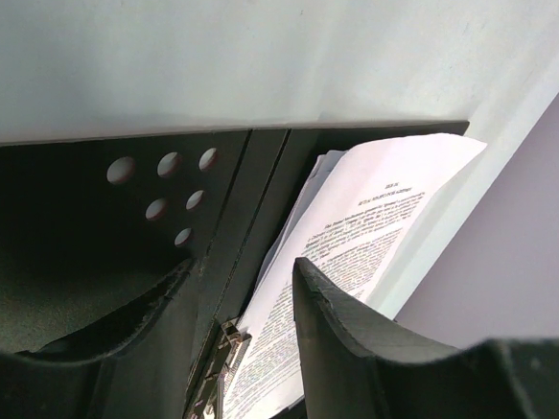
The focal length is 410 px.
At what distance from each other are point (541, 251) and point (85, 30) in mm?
738

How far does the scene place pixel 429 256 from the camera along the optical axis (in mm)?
622

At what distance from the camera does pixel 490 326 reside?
0.707m

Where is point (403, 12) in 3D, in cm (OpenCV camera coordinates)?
(4.6, -7.4, 15.9)

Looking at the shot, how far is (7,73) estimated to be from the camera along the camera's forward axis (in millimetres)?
69

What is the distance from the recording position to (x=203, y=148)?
0.117m

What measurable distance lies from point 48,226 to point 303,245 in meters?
0.139

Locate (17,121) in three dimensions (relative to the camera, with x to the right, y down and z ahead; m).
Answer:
(-0.050, -0.017, 0.075)

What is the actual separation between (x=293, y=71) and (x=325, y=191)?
7.6cm

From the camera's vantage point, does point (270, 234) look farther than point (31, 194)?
Yes

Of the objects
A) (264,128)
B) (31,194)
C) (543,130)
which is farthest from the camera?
(543,130)

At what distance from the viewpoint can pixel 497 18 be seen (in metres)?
0.239

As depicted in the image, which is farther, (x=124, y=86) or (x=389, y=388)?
(x=124, y=86)

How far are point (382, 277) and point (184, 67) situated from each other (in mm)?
389

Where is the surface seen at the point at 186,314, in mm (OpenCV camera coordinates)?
(-27, 30, 117)

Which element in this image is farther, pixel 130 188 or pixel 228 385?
pixel 228 385

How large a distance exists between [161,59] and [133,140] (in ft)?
0.064

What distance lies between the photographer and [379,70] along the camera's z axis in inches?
6.78

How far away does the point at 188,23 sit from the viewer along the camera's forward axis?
91 millimetres

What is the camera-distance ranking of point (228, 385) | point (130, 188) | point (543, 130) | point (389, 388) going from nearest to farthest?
point (389, 388) < point (130, 188) < point (228, 385) < point (543, 130)

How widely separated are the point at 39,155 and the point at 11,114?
0.010 m

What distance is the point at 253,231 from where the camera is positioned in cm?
16.9

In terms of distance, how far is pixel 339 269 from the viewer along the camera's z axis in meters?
0.294
